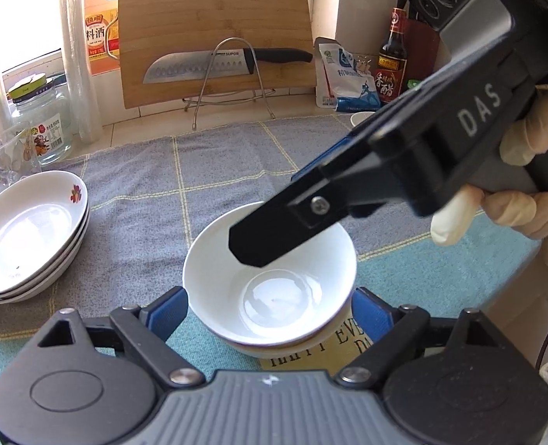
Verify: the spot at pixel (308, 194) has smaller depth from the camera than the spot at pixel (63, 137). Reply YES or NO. YES
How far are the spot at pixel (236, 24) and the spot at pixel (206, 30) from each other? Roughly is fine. approx 54 mm
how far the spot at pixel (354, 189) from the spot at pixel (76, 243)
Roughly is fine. It comes to 254 mm.
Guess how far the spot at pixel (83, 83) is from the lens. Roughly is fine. Roughly 355 mm.
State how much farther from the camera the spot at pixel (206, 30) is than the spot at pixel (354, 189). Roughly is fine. About 329 mm.
